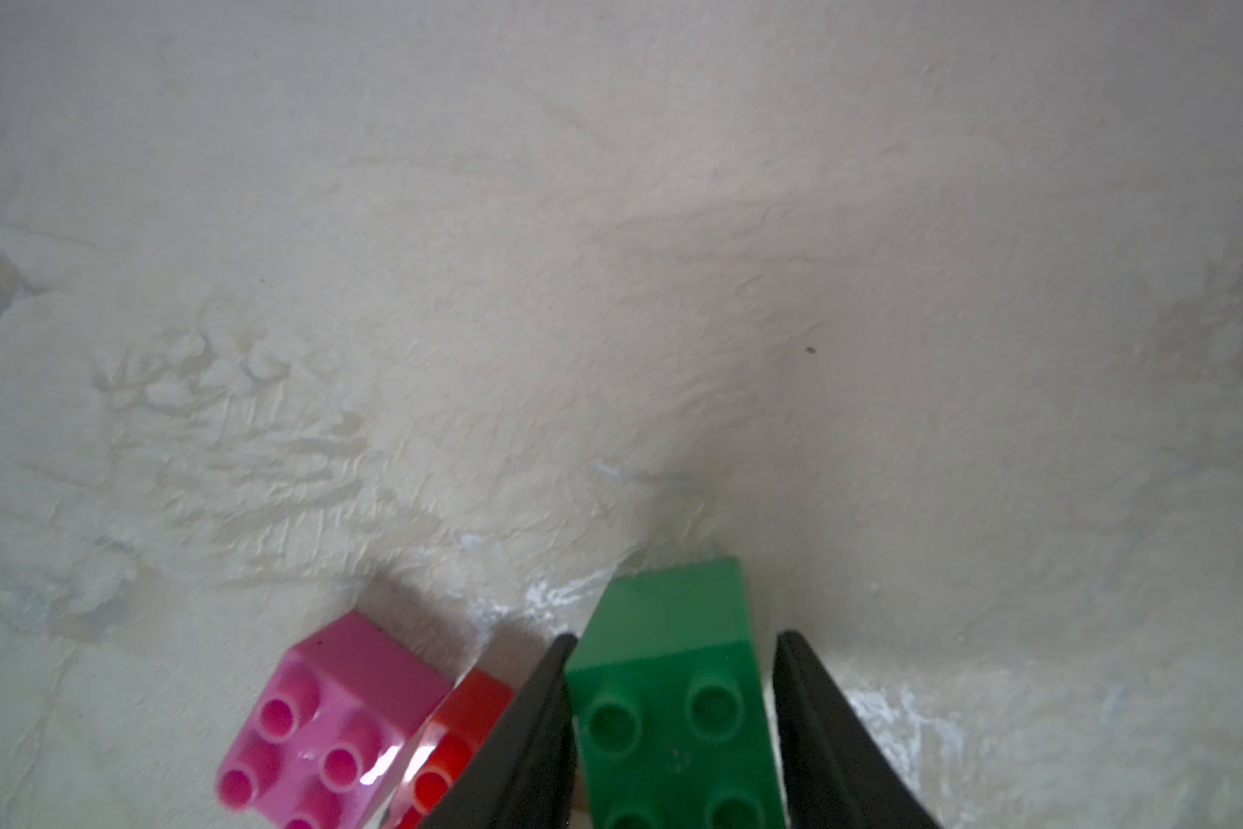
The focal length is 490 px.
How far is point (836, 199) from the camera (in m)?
0.117
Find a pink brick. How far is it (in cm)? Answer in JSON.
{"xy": [311, 767], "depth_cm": 10.3}
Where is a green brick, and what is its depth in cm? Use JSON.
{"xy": [664, 667], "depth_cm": 7.5}
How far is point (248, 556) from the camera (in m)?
0.125
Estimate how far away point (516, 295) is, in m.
0.122
